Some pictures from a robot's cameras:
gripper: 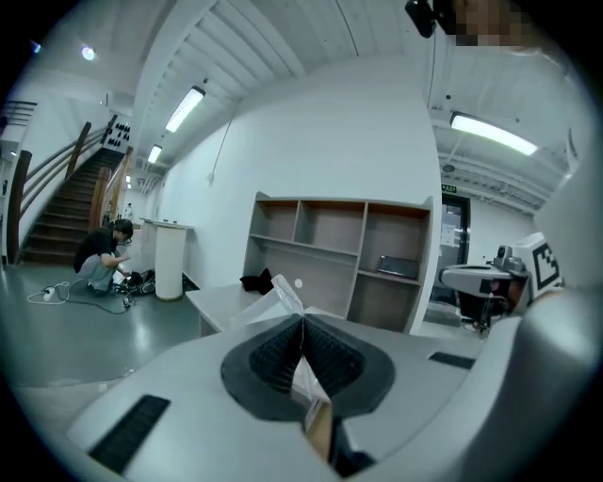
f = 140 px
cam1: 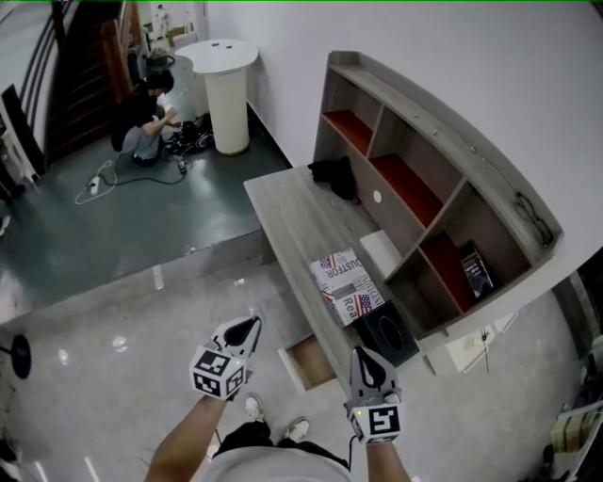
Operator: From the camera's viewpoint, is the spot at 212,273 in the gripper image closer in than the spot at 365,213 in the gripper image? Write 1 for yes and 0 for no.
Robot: 0
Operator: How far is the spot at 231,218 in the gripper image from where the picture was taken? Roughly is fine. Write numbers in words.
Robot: one thousand one hundred sixty-three millimetres
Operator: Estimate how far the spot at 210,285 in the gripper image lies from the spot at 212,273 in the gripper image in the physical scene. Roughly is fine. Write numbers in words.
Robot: one hundred forty-four millimetres
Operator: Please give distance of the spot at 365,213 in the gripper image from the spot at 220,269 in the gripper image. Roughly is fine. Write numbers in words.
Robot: one thousand two hundred fifty-five millimetres
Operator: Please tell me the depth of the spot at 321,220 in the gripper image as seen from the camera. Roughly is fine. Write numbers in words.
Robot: seven hundred fifty-eight millimetres
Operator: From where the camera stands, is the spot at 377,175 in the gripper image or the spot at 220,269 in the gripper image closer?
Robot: the spot at 377,175 in the gripper image
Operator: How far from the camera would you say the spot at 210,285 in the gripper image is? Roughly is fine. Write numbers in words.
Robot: one thousand two hundred eighty-three millimetres
